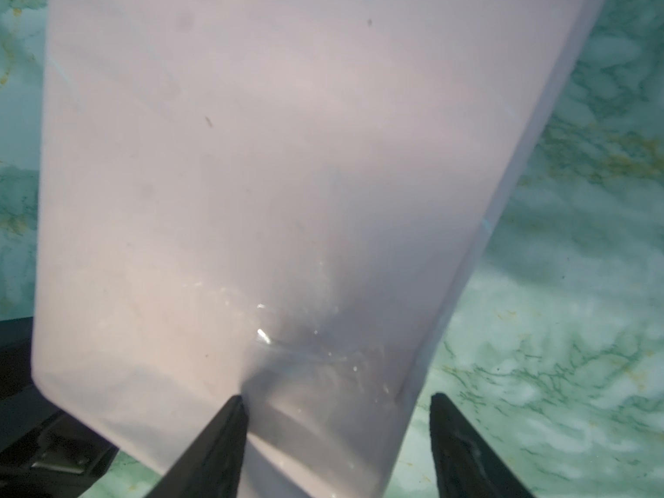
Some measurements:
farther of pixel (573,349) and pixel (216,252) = Pixel (573,349).
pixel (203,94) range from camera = 7.5 centimetres.
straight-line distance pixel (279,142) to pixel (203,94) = 2.4 centimetres.
